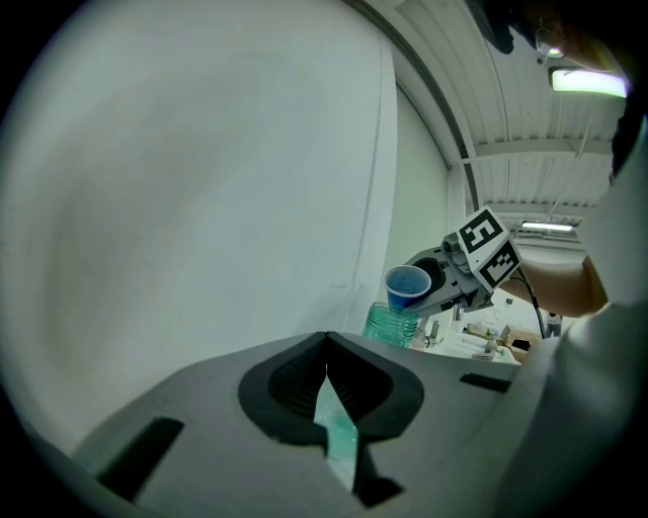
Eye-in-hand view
Distance of the surface at (452, 205) from the lens? A rough figure will do. Reply in plain English.

The depth is 60 in.

The surface at (234, 303) or the surface at (314, 293): which one is farther away from the camera? Reply in plain English.

The surface at (314, 293) is the farther one.

If I'm looking through this camera, how far away is the surface at (210, 260)? A rough figure will do. Reply in plain English.

The surface at (210, 260) sits about 6 in away.

What depth does the camera see the surface at (372, 353) at? A rough figure will do. Reply in plain English.

I'd say 3 in.

what is distance between the surface at (463, 276) and the surface at (344, 301)
A rough figure will do. Reply in plain English.

Around 8 in, point to point.

Less than 20 in between the lens and the surface at (344, 301)?

yes

Depth to the surface at (463, 276), please. A rough figure will do. Reply in plain English.

That's 6 in.

